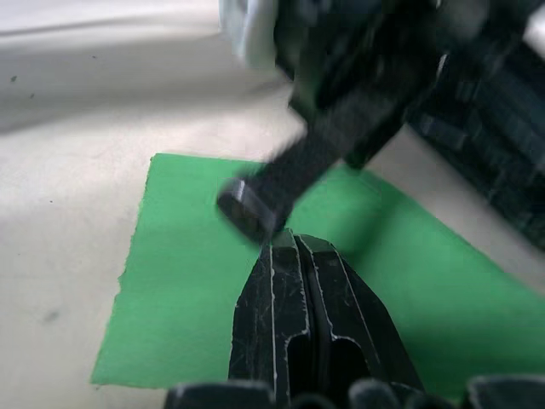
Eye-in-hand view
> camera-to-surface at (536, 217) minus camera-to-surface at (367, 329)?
1.1 in
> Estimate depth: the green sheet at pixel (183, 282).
4.0 in
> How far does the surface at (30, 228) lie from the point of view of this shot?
4.5 in
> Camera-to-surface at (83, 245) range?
4.3 in
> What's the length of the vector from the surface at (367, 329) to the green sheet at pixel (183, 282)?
2.4 in
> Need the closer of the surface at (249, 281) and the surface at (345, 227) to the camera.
the surface at (249, 281)
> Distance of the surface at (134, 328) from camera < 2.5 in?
no
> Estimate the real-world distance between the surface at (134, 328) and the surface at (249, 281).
1.7 in
